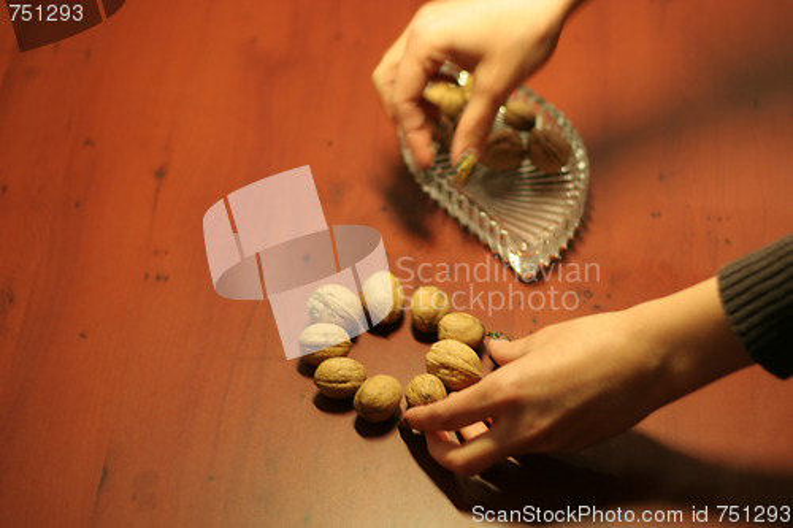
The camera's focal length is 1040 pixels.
dist the clear glass bowl near (516, 195) to the walnut near (337, 308)?
A: 0.266 m B: 0.150 m

B

So how far is the point at (528, 187) from the point at (768, 290)?
A: 0.999 m B: 0.219 m C: 0.467 m D: 2.134 m

B

From where this photo was taken, how far away is the clear glass bowl?
A: 0.182 m B: 0.358 m C: 0.703 m D: 0.093 m

C

How far is the walnut near (337, 308) from where the picture was taken?
A: 0.447 m B: 0.310 m C: 0.644 m

C

Please report the distance between the lens and the point at (378, 330).
A: 0.427 m B: 0.659 m

B

So how far away from us is the point at (768, 290) in this picture?
A: 0.835 m B: 0.325 m C: 0.521 m D: 0.203 m

C

depth of the point at (153, 419)
A: 0.948 m B: 0.413 m C: 0.625 m D: 0.272 m

C

